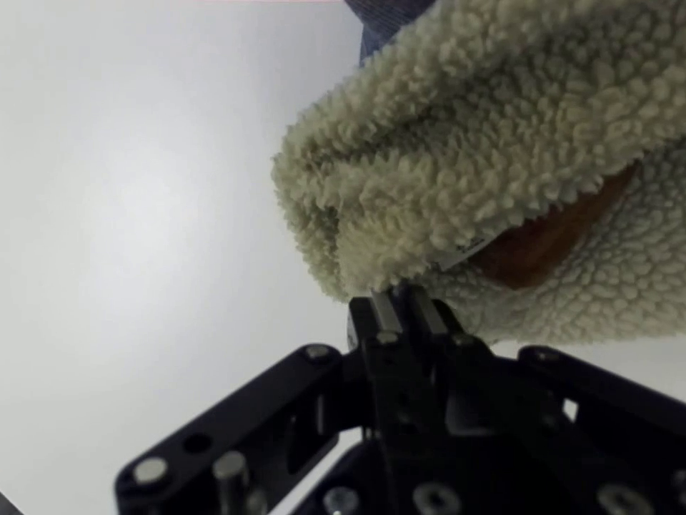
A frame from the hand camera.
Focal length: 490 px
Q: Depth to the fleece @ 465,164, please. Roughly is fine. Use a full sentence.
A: The camera is separated from the fleece @ 465,164 by 15 cm.
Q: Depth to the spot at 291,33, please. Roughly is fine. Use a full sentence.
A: The camera is separated from the spot at 291,33 by 24 cm.
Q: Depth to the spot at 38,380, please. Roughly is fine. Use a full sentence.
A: The camera is separated from the spot at 38,380 by 42 cm.
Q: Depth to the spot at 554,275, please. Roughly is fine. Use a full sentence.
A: The camera is separated from the spot at 554,275 by 18 cm.
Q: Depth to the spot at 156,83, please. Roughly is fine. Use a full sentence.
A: The camera is separated from the spot at 156,83 by 27 cm.
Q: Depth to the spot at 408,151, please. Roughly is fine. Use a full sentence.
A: The camera is separated from the spot at 408,151 by 15 cm.
